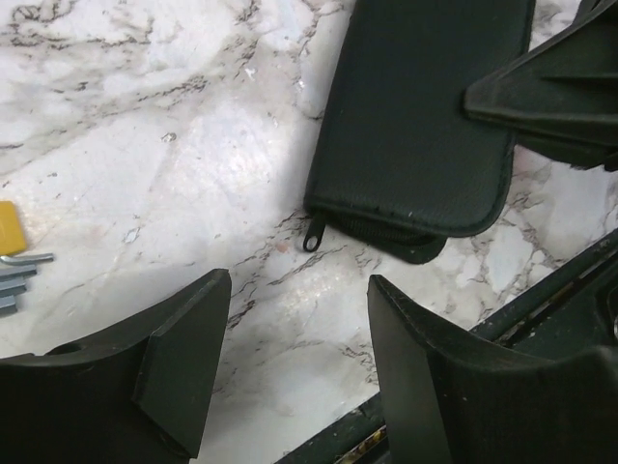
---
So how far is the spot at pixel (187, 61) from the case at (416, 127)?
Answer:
Around 0.108 m, point to point.
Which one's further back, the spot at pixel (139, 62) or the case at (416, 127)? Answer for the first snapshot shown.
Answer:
Farther: the case at (416, 127)
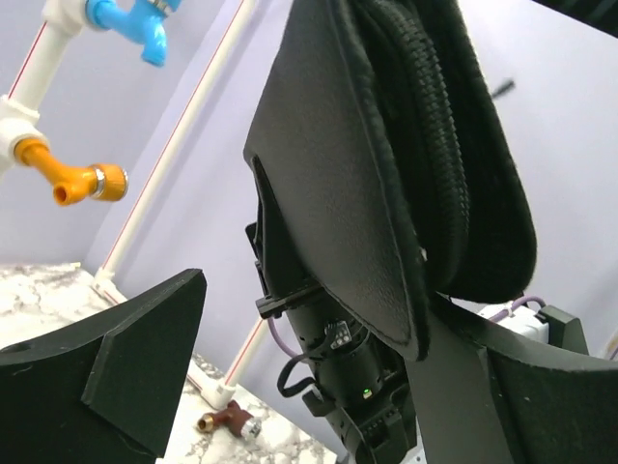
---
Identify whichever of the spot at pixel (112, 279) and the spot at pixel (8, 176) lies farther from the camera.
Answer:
The spot at pixel (112, 279) is farther.
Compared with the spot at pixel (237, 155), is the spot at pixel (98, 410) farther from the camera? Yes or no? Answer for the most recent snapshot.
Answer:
no
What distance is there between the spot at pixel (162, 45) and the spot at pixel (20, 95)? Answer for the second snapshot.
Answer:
Roughly 0.165 m.
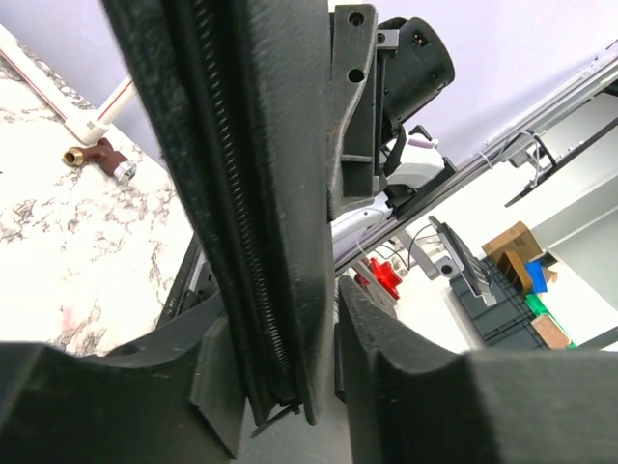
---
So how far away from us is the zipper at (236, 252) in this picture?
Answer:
Approximately 0.081 m.
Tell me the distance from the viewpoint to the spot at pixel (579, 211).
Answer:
2.672 m.
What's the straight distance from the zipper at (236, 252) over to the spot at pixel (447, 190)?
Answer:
About 0.805 m.
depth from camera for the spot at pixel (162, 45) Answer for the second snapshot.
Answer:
Looks like 0.325 m.
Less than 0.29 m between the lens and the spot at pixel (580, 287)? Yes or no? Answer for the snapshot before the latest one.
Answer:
no
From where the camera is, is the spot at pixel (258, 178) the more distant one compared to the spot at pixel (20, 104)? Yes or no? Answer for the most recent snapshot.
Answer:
no
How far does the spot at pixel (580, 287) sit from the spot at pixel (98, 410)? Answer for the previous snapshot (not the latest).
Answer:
Straight line: 0.824 m.
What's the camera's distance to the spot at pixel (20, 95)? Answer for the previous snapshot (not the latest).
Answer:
Approximately 0.368 m.
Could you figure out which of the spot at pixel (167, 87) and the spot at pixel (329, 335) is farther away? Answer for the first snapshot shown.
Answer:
The spot at pixel (329, 335), it's more distant.
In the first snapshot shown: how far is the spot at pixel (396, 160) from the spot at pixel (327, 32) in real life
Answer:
They're about 0.086 m apart.
